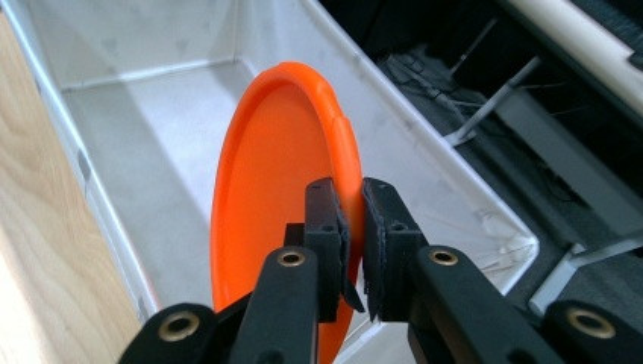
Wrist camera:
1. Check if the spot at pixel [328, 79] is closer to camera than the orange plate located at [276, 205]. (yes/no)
no
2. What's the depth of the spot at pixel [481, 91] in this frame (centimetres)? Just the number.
188.4
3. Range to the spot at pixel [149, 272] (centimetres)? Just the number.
34.8
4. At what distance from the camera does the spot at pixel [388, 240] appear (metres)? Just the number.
0.078
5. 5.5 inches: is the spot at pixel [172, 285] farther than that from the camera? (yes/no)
yes
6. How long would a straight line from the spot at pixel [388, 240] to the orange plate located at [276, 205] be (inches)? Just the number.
5.1
